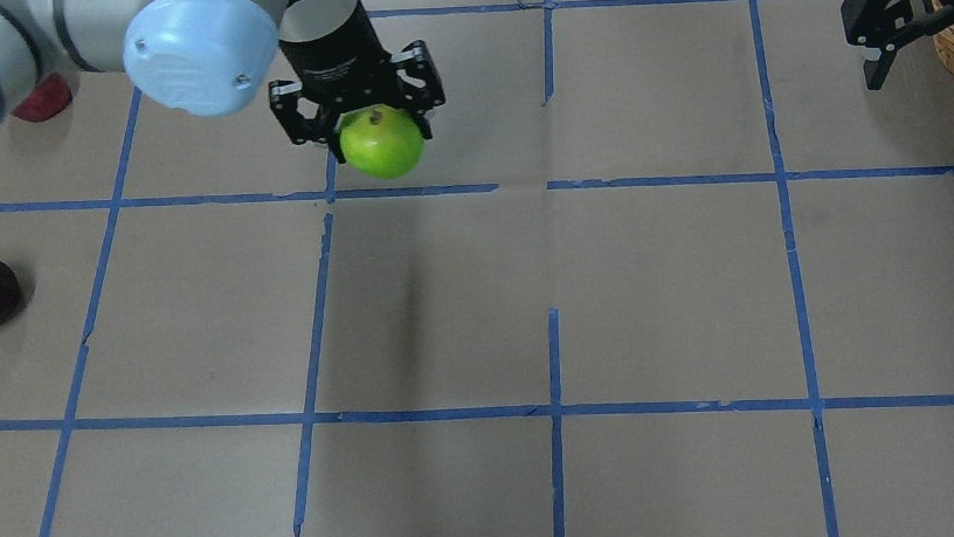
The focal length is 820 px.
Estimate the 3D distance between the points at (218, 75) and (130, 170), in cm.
53.6
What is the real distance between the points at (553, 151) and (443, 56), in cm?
18.1
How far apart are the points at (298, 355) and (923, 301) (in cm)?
62.5
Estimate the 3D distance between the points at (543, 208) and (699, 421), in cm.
26.7
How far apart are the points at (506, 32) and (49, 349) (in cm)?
59.9
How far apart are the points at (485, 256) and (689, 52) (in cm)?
33.8
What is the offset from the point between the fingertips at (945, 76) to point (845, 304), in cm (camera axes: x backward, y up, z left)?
-28.9, -18.3, -4.7
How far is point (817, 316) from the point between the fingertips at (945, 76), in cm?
34.7
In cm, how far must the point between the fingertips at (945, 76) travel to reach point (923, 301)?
36.0
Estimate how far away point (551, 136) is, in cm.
90.9
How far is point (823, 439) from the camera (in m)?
0.76
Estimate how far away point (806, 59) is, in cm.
93.5
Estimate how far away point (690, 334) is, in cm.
80.8
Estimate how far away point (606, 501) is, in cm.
74.7
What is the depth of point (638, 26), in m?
0.96
